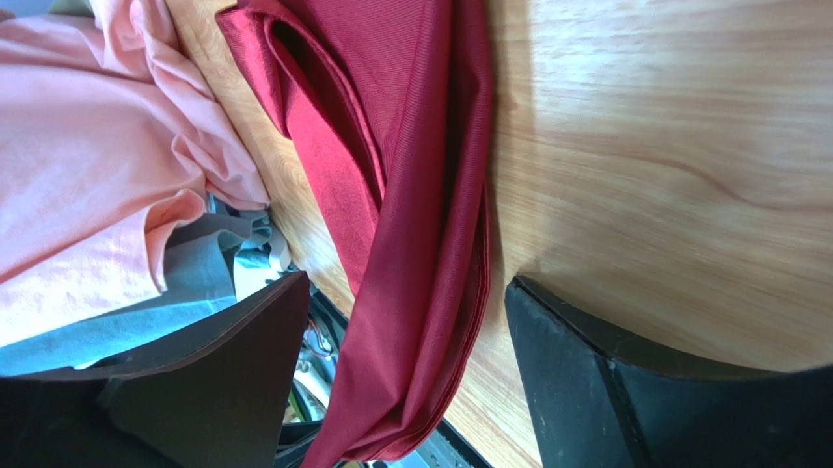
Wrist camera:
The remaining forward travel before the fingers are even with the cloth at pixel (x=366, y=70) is 0.06 metres.
